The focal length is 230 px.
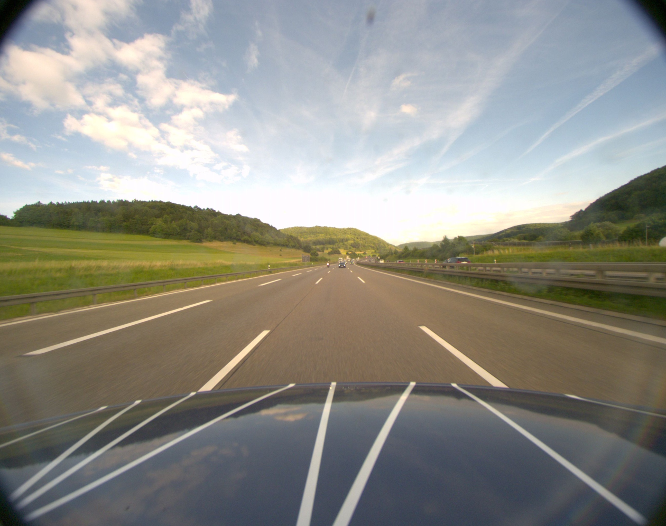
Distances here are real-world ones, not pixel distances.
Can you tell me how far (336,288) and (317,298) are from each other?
11.5 ft

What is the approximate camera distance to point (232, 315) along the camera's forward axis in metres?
7.71

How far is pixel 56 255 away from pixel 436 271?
349ft

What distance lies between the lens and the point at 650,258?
68.4 ft

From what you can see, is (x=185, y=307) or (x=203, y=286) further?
(x=203, y=286)

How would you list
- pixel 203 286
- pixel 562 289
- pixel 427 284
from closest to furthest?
pixel 562 289, pixel 427 284, pixel 203 286

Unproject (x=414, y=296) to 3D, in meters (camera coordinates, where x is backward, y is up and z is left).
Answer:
(-10.42, -1.36, -3.59)

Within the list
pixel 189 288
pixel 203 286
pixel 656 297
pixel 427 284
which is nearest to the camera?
pixel 656 297

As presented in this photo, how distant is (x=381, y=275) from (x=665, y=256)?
77.3 ft

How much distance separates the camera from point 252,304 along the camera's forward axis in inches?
377

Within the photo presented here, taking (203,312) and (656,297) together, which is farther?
(203,312)

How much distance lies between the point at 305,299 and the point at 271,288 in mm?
5682

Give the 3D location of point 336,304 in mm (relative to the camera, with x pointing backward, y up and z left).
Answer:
(-9115, -1511, -100)

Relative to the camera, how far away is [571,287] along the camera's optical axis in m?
7.11

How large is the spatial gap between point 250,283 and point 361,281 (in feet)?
29.3

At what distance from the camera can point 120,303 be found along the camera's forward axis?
1098 centimetres

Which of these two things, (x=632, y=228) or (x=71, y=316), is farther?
(x=632, y=228)

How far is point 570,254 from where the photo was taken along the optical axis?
95.3ft

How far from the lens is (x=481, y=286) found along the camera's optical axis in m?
11.5

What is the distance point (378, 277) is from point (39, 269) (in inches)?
1233

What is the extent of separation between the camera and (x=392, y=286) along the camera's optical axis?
14.3m

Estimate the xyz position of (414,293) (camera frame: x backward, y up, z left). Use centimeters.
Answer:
(-1119, -134, -383)

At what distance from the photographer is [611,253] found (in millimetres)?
24425
